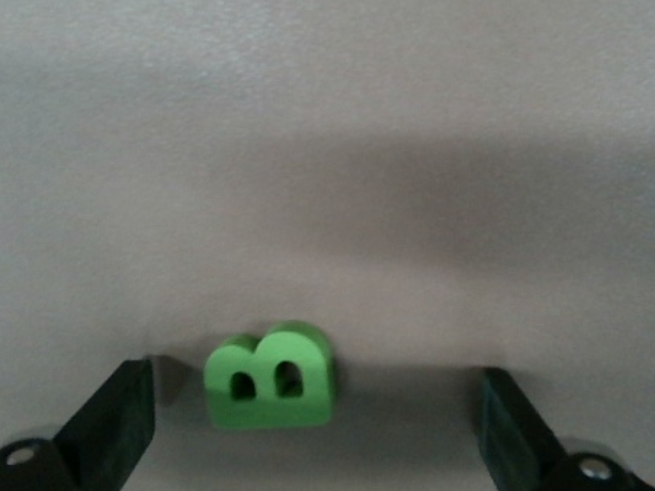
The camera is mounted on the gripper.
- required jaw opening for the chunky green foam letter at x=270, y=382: 0.032 m.
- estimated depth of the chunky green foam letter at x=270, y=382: 0.138 m.
